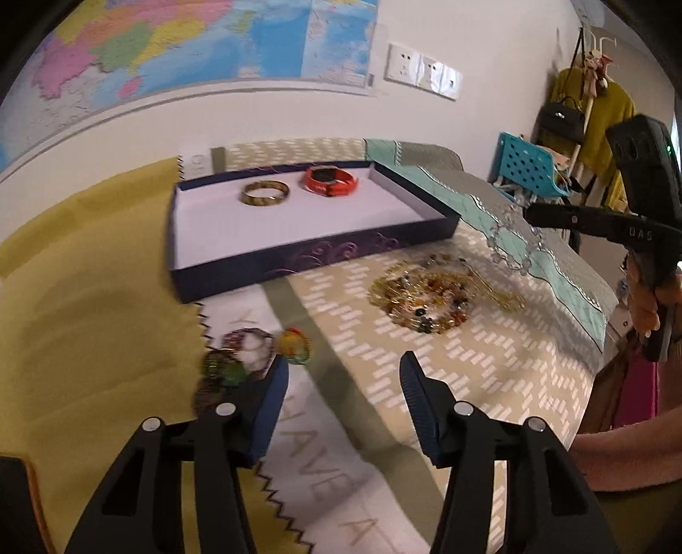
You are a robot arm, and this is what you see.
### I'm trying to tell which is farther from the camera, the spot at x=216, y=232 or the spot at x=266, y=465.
The spot at x=216, y=232, I'd say.

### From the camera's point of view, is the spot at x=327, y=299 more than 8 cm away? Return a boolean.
True

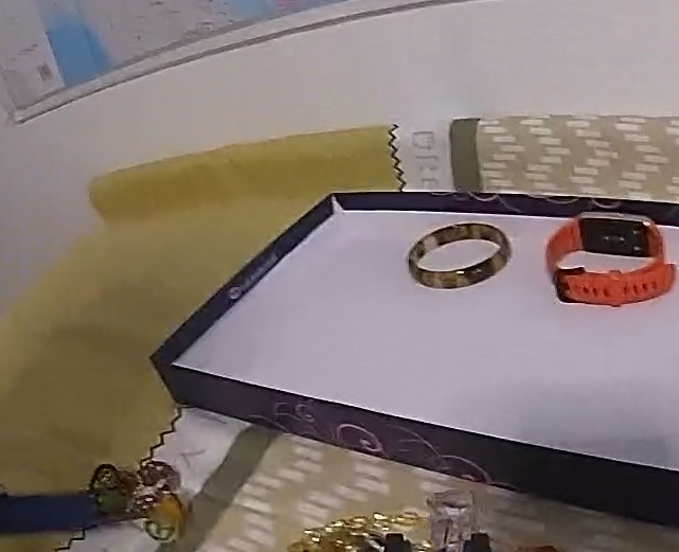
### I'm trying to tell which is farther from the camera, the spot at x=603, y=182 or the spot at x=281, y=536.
The spot at x=603, y=182, I'd say.

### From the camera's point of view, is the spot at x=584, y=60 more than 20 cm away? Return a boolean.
True

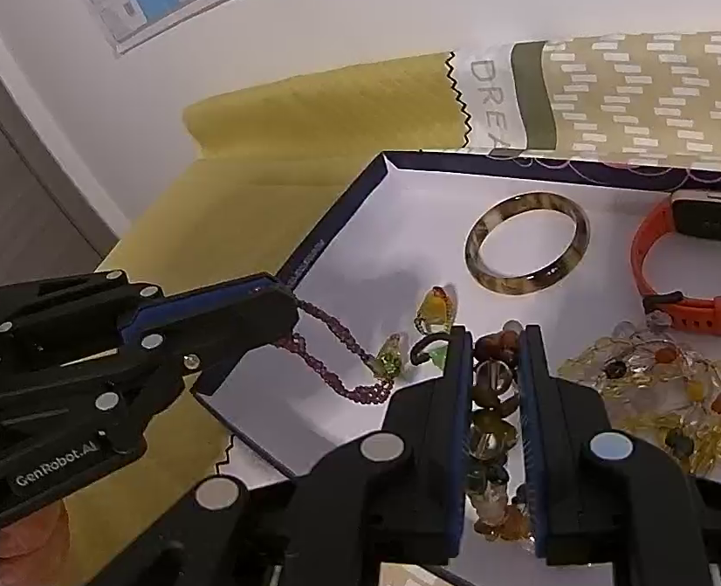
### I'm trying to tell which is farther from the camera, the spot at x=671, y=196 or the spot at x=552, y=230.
The spot at x=552, y=230, I'd say.

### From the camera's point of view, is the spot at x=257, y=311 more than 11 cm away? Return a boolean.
True

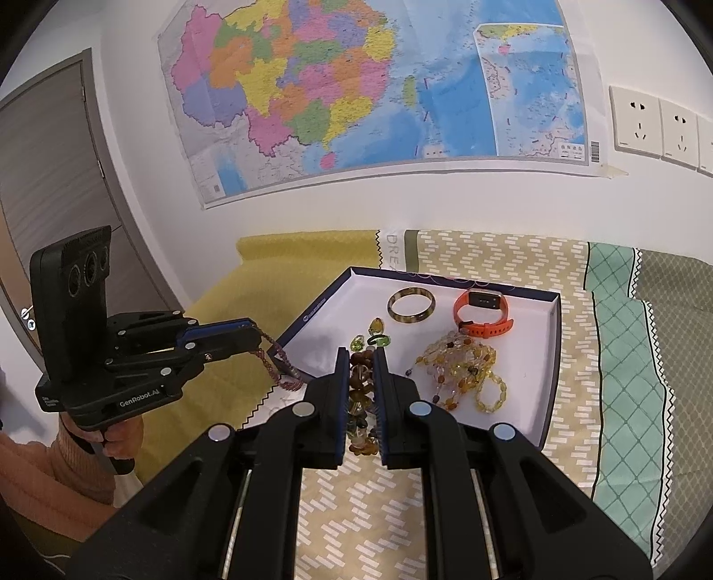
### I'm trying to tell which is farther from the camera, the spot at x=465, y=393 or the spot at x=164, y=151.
The spot at x=164, y=151, I'd say.

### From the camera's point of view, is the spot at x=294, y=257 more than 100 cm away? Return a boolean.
False

